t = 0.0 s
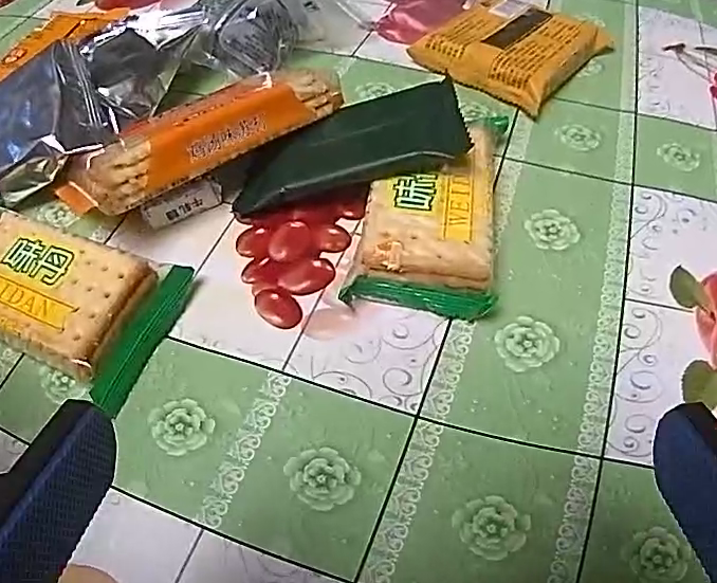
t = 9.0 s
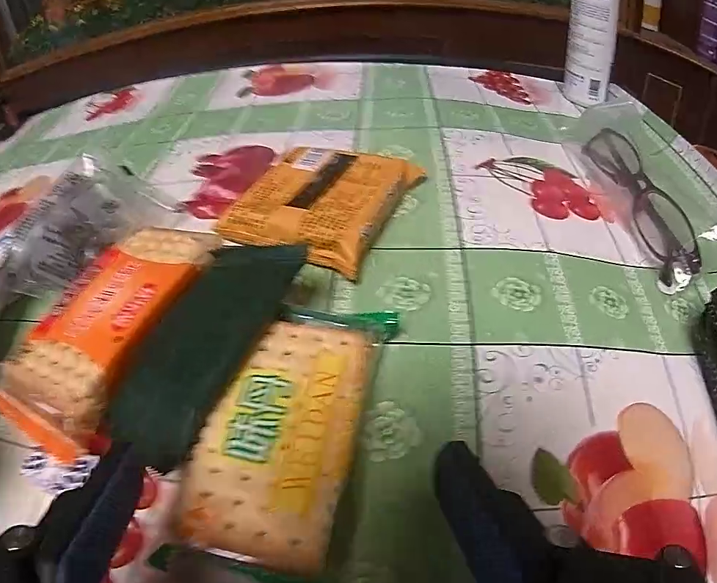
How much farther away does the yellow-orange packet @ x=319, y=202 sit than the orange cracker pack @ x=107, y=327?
Around 6.0 centimeters, I think.
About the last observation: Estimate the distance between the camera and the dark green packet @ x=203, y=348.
Roughly 14.6 centimeters.
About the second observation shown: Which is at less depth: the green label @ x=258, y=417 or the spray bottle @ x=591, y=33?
The green label, I think.
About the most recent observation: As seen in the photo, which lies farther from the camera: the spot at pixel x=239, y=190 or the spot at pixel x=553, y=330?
It would be the spot at pixel x=239, y=190.
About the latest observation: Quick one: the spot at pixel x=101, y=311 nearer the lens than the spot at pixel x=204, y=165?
yep
